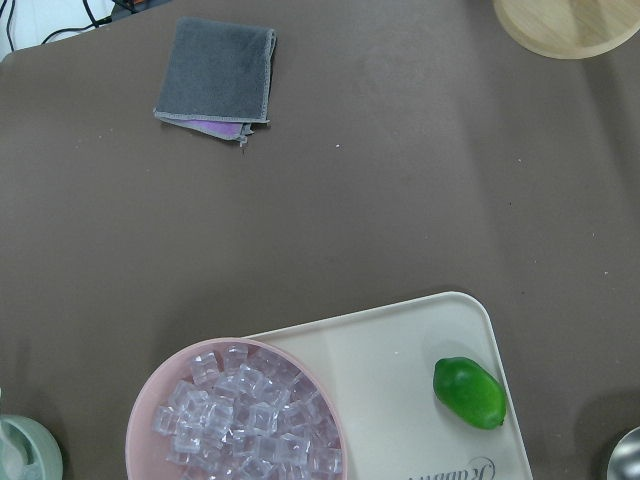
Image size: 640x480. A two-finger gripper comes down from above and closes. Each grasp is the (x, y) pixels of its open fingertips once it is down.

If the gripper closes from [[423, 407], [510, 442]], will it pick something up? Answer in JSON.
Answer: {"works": false, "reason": "slips"}

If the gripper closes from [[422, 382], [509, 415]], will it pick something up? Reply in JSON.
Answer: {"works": true}

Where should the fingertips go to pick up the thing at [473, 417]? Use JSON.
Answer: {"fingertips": [[446, 416], [491, 358]]}

